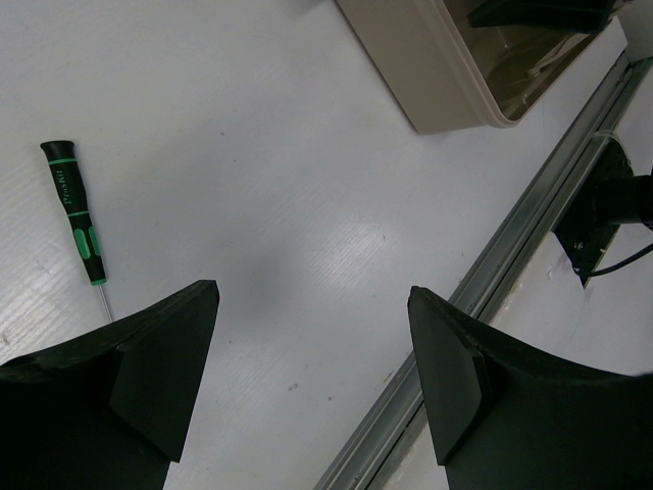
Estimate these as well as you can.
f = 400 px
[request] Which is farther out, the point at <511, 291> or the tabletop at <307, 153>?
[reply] That's the point at <511, 291>.
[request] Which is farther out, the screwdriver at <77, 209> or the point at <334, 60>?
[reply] That's the point at <334, 60>.
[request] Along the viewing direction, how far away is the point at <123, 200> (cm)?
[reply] Roughly 28.6 cm from the viewpoint.
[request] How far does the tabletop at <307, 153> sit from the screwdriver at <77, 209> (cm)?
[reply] Close to 18.4 cm.
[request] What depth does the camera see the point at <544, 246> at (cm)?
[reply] It's 50.5 cm away.
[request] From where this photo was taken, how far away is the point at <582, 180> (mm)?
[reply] 538 mm, roughly.
